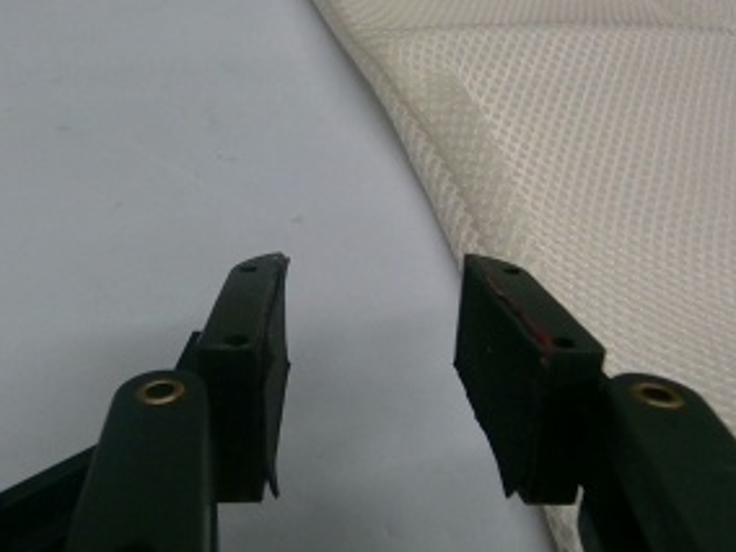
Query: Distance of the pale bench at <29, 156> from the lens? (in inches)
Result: 6.2
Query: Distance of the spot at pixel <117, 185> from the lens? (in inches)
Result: 6.2
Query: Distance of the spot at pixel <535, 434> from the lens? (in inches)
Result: 3.0
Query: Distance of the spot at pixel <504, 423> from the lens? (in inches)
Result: 3.3
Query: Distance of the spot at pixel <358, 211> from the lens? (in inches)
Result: 6.8
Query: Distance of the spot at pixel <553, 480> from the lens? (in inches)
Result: 3.1
